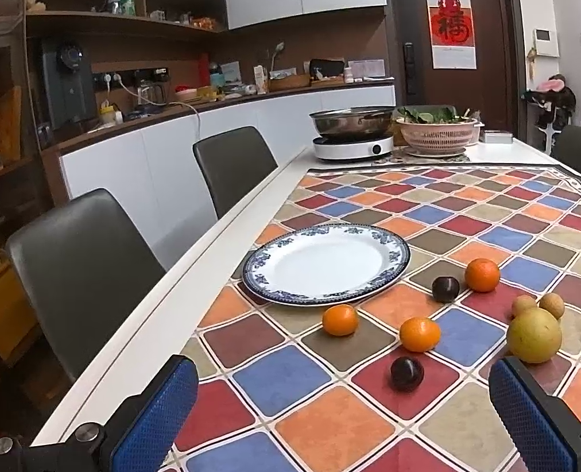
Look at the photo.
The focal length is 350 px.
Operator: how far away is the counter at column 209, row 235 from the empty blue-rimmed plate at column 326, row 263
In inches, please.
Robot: approximately 10.4 inches
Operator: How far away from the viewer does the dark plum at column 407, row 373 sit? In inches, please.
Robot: approximately 9.7 inches
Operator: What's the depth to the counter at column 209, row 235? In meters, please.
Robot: approximately 0.641 meters
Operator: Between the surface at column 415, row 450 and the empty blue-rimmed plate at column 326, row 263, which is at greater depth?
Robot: the empty blue-rimmed plate at column 326, row 263
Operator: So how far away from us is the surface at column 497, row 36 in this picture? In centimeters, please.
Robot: approximately 196.4 centimeters
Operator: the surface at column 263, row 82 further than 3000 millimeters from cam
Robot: no
